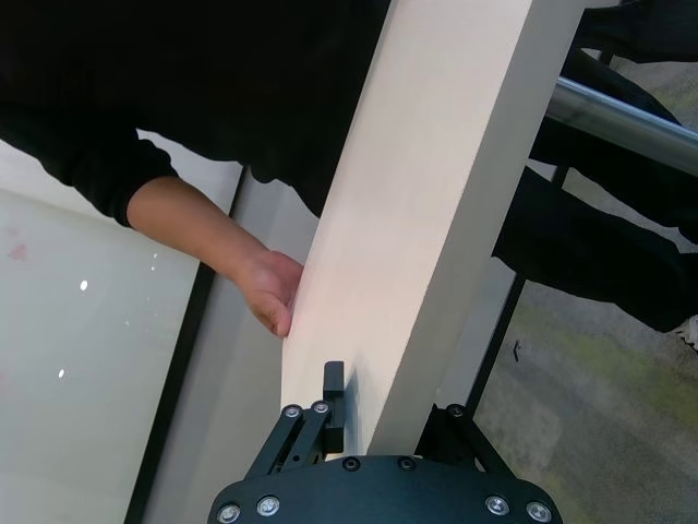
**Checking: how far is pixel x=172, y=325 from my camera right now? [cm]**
134.2 centimetres

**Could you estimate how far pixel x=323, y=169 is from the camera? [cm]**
60.0 centimetres

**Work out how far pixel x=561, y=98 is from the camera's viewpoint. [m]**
0.301 metres

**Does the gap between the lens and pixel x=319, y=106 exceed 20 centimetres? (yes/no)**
Yes

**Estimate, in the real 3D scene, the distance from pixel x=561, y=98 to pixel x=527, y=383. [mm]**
1144 millimetres

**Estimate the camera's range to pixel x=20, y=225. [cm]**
123.6 centimetres

